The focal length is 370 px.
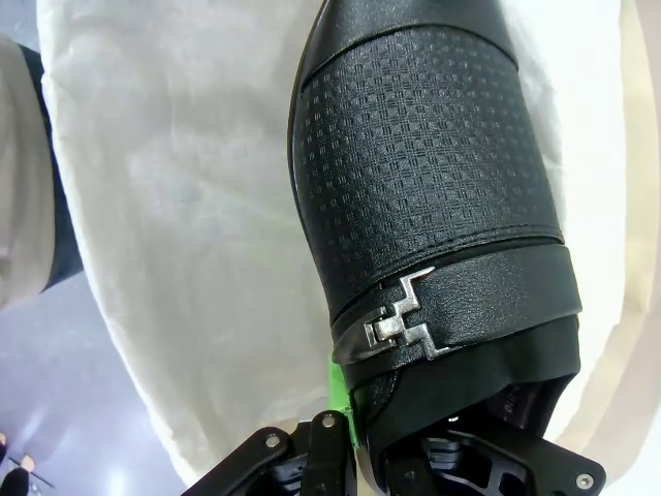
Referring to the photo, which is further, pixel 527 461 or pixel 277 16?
pixel 277 16

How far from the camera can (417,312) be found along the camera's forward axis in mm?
94

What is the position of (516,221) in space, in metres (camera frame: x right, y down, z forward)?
(0.050, -0.013, 0.095)

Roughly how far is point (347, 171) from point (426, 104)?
1.18 inches

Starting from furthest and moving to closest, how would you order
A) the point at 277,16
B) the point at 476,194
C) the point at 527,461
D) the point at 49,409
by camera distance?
1. the point at 49,409
2. the point at 277,16
3. the point at 476,194
4. the point at 527,461

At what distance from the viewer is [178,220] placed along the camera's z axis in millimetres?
216

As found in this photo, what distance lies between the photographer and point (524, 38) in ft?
0.749

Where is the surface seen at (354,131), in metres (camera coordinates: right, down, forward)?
(0.005, -0.040, 0.104)

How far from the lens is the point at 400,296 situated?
0.096 meters

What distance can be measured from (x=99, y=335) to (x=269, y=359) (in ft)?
3.989

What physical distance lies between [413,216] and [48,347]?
5.288ft

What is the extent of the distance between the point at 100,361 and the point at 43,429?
666mm

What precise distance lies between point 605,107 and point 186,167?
35.1 cm

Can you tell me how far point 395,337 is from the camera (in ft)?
0.310

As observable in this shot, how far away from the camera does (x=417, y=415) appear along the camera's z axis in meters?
0.091

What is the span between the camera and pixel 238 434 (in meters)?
0.262

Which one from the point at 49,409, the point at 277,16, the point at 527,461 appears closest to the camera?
the point at 527,461

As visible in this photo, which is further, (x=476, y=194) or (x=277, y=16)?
(x=277, y=16)

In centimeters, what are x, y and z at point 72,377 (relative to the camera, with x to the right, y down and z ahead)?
(-107.6, 44.6, 120.4)

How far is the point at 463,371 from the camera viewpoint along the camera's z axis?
0.089m

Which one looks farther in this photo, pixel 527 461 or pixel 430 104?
pixel 430 104

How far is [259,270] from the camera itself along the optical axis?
0.845ft

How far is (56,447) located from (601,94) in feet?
7.254
